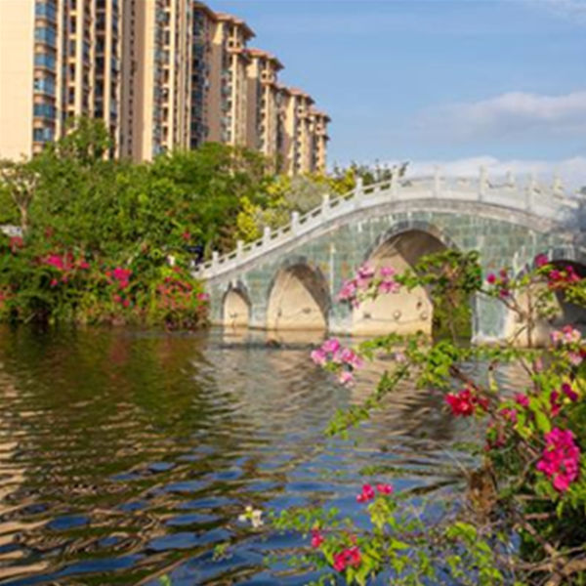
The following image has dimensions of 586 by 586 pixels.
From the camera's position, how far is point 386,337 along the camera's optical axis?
6.32m

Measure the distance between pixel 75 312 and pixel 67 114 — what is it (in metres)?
29.6

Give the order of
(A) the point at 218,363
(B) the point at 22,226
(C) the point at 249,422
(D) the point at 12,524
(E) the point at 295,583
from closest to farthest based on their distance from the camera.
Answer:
(E) the point at 295,583 → (D) the point at 12,524 → (C) the point at 249,422 → (A) the point at 218,363 → (B) the point at 22,226

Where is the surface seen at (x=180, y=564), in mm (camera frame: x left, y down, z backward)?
(840, 2018, -7613)

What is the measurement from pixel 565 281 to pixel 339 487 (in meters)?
4.31

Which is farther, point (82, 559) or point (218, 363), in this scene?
point (218, 363)

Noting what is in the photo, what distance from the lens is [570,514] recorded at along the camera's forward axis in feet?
18.4

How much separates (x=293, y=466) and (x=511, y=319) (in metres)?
22.3

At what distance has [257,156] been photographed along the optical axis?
6262cm

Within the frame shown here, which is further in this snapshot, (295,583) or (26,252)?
(26,252)

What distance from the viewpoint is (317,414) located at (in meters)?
16.1

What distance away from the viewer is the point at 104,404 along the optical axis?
1645cm

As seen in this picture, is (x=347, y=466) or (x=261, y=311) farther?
(x=261, y=311)

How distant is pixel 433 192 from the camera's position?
1353 inches

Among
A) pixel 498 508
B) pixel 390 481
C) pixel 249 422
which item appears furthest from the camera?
pixel 249 422

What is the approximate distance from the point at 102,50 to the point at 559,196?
48569 mm

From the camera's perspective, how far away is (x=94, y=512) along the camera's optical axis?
29.9 feet

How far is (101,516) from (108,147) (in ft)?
154

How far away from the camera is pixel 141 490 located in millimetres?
10062

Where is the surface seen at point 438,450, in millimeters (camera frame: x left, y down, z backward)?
(-1801, 1959, -12703)

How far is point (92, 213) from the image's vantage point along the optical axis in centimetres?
4338

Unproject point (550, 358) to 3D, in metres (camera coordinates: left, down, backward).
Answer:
(-6.72, 1.72, -26.72)

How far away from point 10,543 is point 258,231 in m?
46.8
